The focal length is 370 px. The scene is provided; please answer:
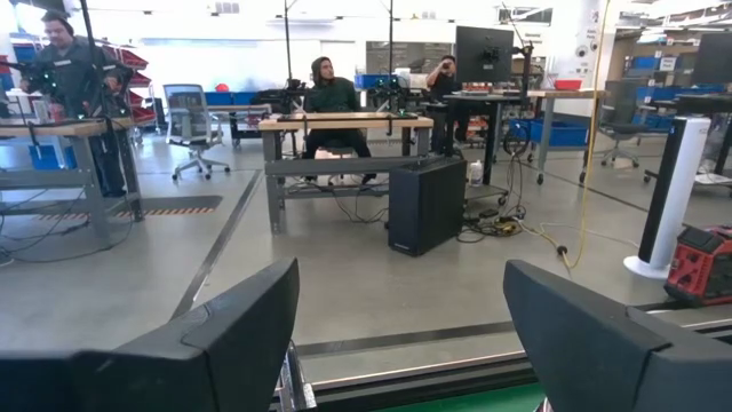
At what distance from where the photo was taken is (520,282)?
0.097 metres

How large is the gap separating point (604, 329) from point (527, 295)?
26mm

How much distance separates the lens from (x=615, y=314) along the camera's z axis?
7.1 centimetres

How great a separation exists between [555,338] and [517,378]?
280 millimetres

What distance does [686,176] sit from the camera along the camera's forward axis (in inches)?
64.24

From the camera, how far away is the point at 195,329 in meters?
0.064

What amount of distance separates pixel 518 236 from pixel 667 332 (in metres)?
2.388

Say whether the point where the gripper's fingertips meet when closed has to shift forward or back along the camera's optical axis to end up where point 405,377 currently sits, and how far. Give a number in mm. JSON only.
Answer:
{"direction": "forward", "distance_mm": 197}

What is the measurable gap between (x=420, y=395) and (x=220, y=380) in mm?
278

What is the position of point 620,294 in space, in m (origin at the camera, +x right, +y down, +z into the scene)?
(1.157, 0.392, 1.690)

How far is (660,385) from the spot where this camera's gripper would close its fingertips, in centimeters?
6.4

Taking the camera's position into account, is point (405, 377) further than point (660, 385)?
Yes

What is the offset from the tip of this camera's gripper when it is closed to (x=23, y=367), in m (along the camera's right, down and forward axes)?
(-0.043, -0.004, -0.075)

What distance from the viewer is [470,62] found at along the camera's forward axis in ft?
8.085

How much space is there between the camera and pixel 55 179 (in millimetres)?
2206

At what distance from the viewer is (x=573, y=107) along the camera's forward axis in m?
3.831

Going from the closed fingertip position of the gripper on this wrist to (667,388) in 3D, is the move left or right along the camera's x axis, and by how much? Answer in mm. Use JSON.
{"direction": "right", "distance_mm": 35}

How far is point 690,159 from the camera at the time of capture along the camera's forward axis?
63.01 inches

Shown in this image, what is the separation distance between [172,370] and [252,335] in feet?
0.079

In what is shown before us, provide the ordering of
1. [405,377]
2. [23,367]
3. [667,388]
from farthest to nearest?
[405,377] > [667,388] > [23,367]

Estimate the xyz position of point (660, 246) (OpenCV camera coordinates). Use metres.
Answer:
(1.414, 0.180, 1.779)

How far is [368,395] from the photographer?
0.294m

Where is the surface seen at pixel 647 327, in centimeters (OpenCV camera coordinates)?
(5.0, 2.1, 6.6)

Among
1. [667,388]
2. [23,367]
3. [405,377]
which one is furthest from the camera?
[405,377]

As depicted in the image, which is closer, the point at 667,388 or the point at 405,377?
the point at 667,388
